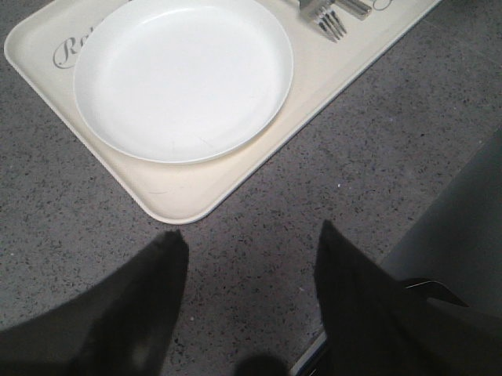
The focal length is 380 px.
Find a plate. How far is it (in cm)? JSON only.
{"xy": [180, 80], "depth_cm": 33.9}
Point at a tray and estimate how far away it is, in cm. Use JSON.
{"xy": [178, 193], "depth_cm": 29.6}
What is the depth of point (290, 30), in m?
0.360
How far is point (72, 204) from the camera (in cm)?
29.8
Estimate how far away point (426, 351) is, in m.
0.065
